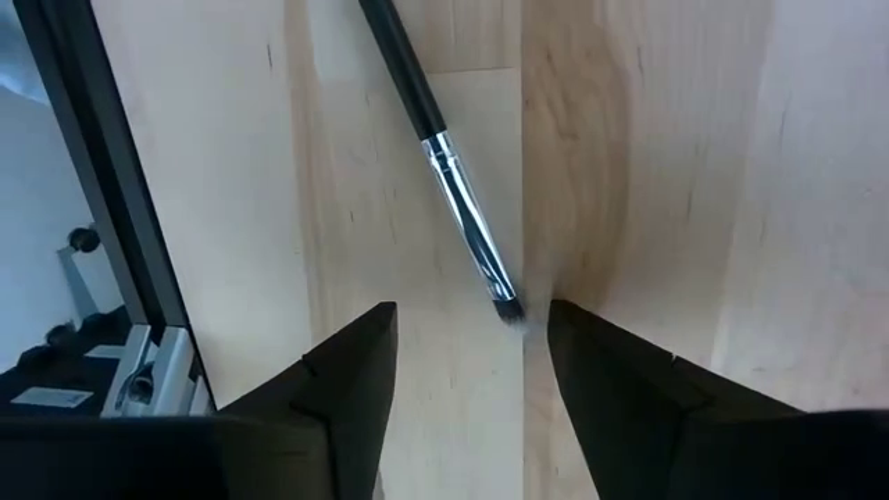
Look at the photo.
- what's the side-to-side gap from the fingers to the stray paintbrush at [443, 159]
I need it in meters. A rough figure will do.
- Left: 0.01m.
